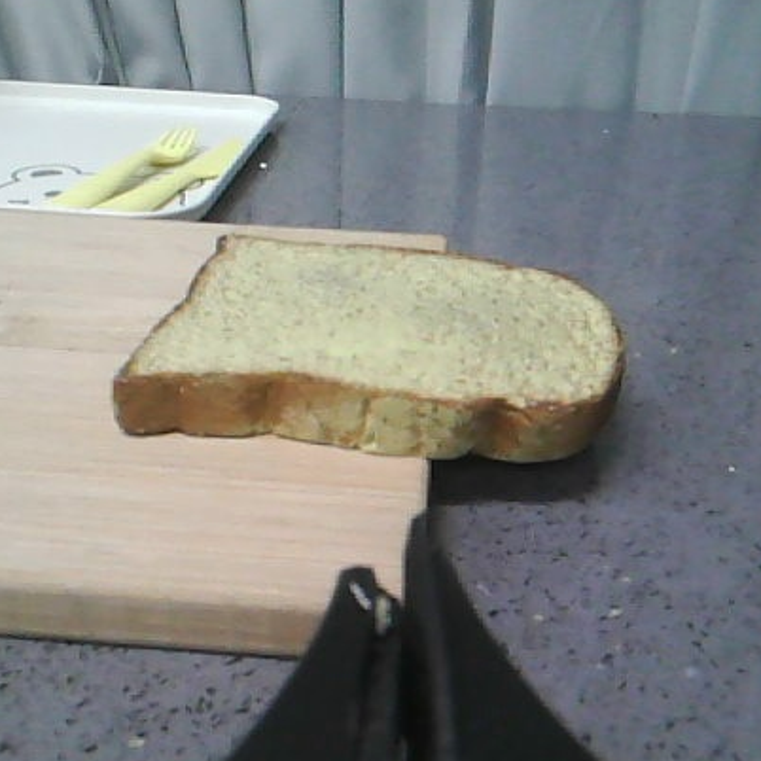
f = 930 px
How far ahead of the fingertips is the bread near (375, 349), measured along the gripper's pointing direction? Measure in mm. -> 165 millimeters
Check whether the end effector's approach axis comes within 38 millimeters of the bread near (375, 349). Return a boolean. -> true
